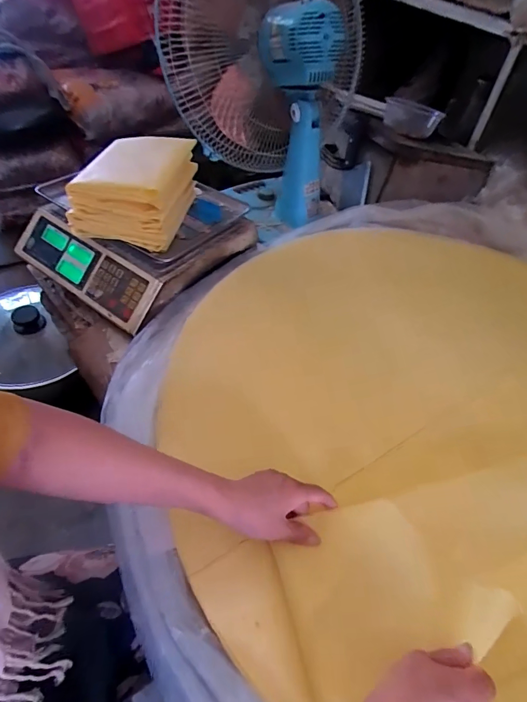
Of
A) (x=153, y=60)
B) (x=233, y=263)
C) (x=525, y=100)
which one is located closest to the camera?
(x=233, y=263)

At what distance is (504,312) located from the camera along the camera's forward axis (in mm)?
713

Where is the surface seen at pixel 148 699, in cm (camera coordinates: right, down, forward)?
(-19.5, 58.8, 67.3)

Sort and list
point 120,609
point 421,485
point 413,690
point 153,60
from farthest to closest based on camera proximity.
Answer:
1. point 153,60
2. point 421,485
3. point 120,609
4. point 413,690

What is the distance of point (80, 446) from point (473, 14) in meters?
1.176

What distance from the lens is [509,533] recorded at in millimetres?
452

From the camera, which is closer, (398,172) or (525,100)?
(398,172)

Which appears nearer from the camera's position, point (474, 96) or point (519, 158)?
point (519, 158)

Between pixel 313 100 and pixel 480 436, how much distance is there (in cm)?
61.7

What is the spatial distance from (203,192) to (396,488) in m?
0.610

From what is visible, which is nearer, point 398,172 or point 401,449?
point 401,449

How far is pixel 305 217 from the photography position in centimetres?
81.1

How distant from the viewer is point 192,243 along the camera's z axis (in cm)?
66.3

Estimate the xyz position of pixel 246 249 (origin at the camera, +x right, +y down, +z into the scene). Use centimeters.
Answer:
(-3.3, -19.4, 75.9)

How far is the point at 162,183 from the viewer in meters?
0.587

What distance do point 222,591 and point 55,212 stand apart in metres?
0.674

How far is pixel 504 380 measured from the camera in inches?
26.34

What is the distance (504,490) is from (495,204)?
2.212 ft

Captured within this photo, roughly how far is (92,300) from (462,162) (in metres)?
0.804

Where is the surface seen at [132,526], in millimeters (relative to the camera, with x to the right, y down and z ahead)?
(-151, 202, 459)

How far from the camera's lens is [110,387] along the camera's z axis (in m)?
0.552

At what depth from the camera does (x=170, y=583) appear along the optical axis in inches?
17.09

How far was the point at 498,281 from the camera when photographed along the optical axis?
0.735m
